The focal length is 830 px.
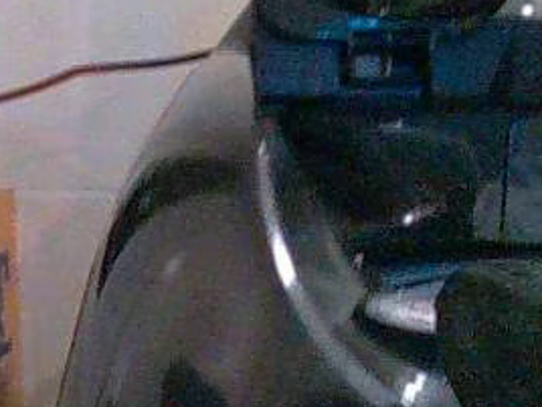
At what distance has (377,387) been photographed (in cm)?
13.2

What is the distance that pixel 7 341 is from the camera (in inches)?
34.83

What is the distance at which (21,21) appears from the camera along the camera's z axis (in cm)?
90.5

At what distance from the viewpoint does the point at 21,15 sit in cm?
90.4

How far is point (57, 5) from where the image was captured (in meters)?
0.902

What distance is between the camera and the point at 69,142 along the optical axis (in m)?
0.915

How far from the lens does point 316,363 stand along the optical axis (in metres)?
0.139
